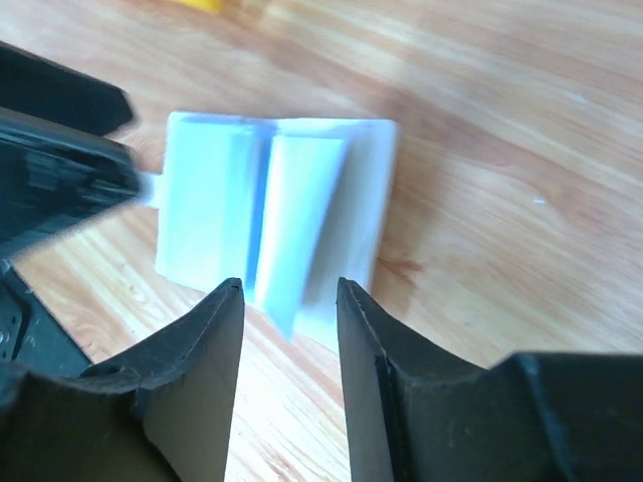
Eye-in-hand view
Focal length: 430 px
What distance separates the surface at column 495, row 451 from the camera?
42 mm

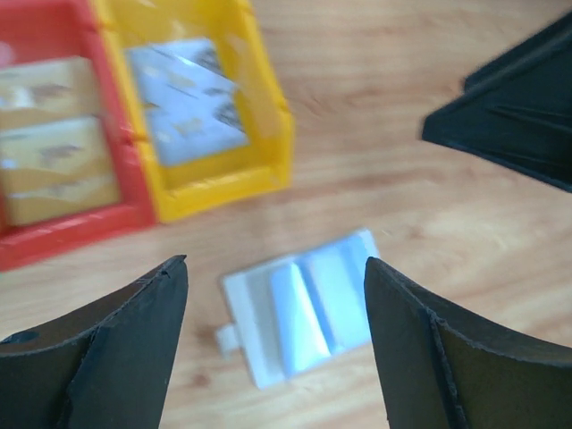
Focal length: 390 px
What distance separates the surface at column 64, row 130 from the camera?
326 mm

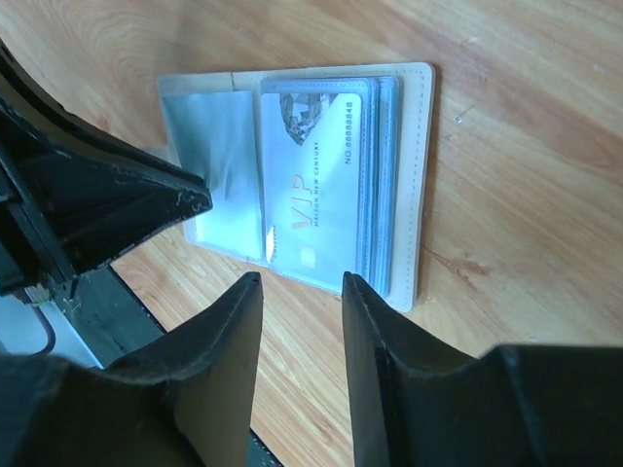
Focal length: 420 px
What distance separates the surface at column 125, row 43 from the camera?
258 mm

